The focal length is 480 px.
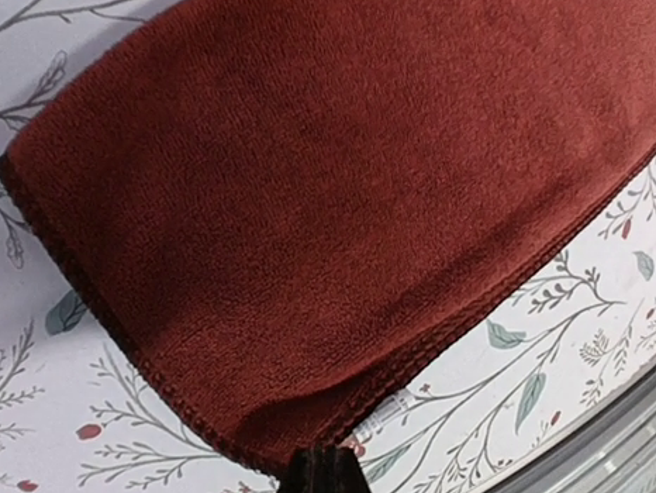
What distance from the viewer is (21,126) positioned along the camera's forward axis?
4.28 inches

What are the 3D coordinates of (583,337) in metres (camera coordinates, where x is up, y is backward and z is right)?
(-0.046, -0.215, 0.128)

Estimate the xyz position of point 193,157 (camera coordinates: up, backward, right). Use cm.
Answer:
(2.4, -12.5, -3.6)

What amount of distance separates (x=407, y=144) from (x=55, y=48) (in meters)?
0.108

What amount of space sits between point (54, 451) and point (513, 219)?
0.182 m

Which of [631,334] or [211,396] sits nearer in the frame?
[211,396]

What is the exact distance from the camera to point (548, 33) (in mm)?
158

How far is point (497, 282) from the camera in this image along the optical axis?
17.5 cm

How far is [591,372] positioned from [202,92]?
0.762ft

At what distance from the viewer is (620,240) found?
0.208 meters

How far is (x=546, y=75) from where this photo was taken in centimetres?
16.1

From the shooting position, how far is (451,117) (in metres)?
0.150

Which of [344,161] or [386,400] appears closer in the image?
[344,161]

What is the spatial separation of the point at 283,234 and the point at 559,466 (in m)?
0.229

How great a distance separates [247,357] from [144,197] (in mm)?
58

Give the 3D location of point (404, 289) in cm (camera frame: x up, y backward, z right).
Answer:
(-1.4, -15.9, 2.6)

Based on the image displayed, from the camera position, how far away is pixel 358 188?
145 millimetres

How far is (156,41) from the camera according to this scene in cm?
11.3

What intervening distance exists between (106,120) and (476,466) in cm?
21.2

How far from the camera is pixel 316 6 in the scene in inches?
4.94

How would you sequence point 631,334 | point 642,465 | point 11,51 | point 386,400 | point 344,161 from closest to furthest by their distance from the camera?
1. point 11,51
2. point 344,161
3. point 386,400
4. point 631,334
5. point 642,465

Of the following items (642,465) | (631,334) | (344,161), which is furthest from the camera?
(642,465)
